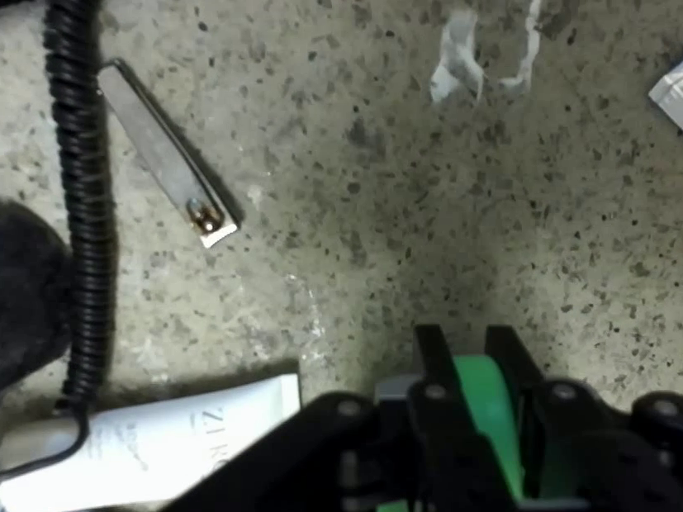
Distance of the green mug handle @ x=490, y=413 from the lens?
14.2 centimeters.

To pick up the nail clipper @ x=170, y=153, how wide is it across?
1.2 centimeters.

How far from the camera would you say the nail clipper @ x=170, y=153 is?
17.7 centimeters.

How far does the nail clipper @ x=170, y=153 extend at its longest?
5.8 centimeters.

